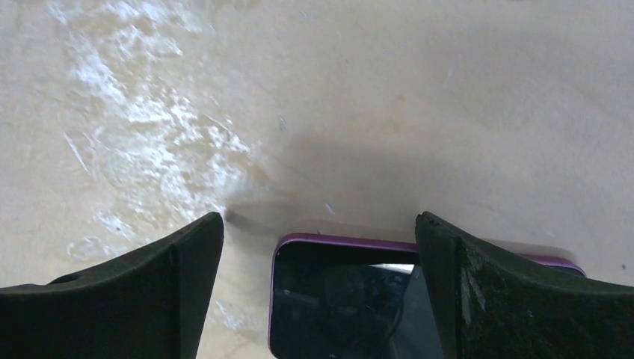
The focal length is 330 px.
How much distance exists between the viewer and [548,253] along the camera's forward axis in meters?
0.154

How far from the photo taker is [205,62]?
13.9 cm

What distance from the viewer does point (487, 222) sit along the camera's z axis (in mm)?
152

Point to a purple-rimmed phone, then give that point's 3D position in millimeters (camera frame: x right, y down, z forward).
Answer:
[336,299], at (7, 55, 157)

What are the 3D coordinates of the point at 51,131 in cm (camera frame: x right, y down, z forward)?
(-12.7, -2.5, 15.0)

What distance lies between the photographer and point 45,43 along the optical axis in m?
0.140

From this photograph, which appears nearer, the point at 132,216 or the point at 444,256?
the point at 444,256

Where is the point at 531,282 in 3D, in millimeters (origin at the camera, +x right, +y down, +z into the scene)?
(44, 21, 69)

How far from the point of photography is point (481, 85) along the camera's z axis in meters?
0.136

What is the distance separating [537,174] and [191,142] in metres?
0.157

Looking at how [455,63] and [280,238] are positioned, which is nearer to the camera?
[455,63]

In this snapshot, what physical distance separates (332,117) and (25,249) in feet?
0.568

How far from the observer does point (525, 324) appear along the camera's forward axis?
2.73 inches

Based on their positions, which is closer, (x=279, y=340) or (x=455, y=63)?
(x=455, y=63)

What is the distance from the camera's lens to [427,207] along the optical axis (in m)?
0.151

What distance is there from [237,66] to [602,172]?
16.7 cm

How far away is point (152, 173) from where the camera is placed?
0.153m

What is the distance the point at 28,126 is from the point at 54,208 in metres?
0.041
